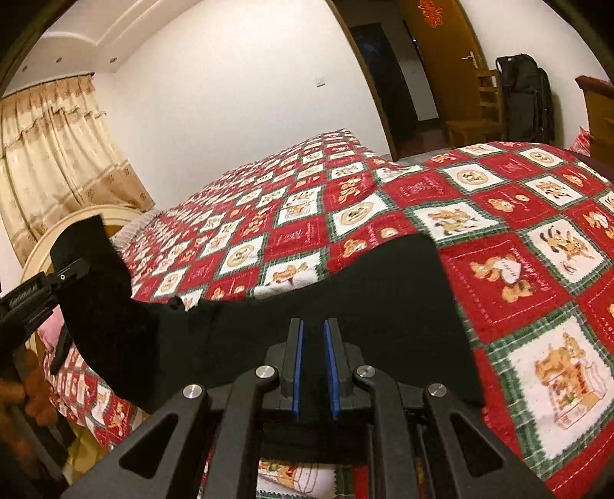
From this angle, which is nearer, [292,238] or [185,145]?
[292,238]

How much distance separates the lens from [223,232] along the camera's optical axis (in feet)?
1.700

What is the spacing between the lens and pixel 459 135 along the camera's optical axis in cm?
128.6

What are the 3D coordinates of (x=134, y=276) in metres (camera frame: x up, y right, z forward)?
(-0.041, -0.596, 0.640)

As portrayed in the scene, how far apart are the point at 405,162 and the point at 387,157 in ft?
0.652

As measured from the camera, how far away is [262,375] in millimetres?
74

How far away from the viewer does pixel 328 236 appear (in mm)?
306

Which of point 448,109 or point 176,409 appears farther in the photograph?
point 448,109

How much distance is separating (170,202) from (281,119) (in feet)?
4.878

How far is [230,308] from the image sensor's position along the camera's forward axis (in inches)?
8.23

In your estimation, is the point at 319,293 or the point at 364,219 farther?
the point at 364,219

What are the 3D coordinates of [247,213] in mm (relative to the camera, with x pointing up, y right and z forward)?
(122, -150, 550)

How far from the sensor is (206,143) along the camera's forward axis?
2.014 metres

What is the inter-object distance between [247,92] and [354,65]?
1.078 m

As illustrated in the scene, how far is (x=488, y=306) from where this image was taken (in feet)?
0.407

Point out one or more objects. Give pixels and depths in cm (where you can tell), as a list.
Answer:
- bedspread (517, 268)
- wooden chair (476, 126): 113.7 cm
- black bag (526, 96)
- pants (345, 307)
- headboard (46, 245)

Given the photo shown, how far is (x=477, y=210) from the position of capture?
21.2 centimetres

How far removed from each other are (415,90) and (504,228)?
4.237 metres
